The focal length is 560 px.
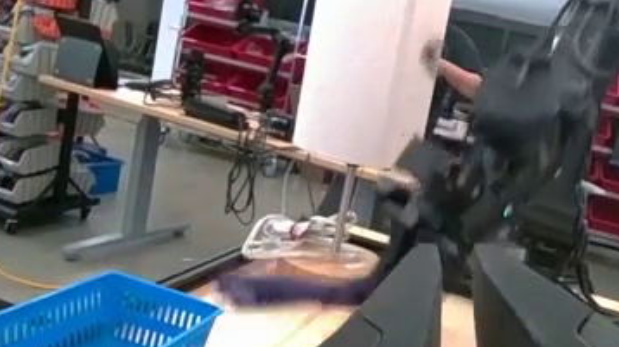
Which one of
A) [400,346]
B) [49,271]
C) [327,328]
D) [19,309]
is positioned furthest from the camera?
[49,271]

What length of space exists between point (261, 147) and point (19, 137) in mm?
1492

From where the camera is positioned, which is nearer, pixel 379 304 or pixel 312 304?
pixel 379 304

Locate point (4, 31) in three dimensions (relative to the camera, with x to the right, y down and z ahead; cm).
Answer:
(-148.5, -70.3, 306.9)

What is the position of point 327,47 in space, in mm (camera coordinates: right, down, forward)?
(22, -141, 631)

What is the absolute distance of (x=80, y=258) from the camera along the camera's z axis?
298.6cm

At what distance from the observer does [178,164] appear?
16.038 ft

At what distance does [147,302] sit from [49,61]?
273.4 centimetres

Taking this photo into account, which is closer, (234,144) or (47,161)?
(234,144)

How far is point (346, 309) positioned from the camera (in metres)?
0.655

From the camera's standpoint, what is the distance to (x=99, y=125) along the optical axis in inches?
142.89

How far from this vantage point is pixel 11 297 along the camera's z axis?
2480 millimetres

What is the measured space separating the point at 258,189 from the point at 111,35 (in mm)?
1215

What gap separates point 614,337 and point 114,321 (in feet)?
1.654

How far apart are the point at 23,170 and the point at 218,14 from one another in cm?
230.4

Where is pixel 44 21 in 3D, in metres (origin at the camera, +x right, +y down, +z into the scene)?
(-1.245, -0.728, 2.930)

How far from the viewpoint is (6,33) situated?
3.064 meters

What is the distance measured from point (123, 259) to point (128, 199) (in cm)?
40.6

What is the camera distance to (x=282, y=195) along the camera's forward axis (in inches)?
141.67

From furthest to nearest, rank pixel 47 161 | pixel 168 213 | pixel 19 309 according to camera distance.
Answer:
1. pixel 168 213
2. pixel 47 161
3. pixel 19 309

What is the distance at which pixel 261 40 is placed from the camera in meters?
4.811

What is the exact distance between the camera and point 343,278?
26.38 inches

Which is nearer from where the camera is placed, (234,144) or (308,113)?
(308,113)
